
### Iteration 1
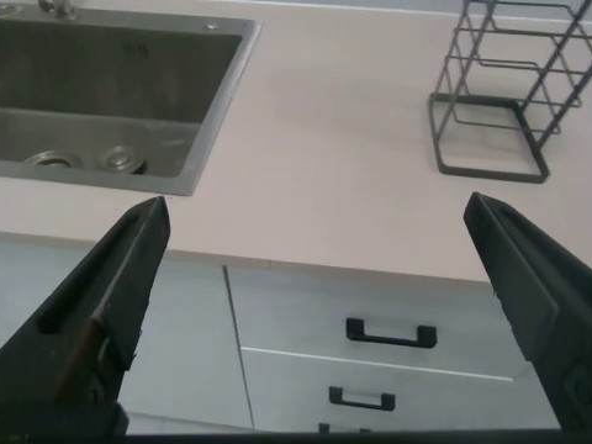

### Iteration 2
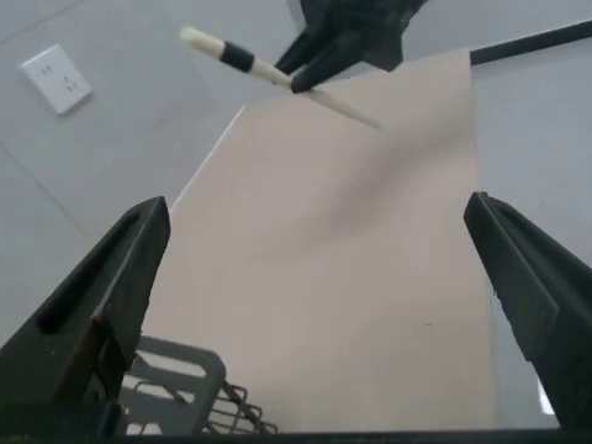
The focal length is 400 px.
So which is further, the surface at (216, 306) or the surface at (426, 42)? The surface at (426, 42).
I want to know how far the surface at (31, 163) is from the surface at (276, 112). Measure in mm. Approximately 579mm.
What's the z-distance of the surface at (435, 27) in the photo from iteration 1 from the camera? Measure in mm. Approximately 656mm.
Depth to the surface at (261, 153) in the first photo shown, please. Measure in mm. Approximately 423mm.
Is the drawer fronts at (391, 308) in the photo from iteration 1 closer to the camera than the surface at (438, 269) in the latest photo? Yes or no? Yes.
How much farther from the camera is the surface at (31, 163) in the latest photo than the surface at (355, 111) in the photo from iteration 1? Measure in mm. 90mm.
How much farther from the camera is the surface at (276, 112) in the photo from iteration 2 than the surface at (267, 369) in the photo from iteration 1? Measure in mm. 432mm.
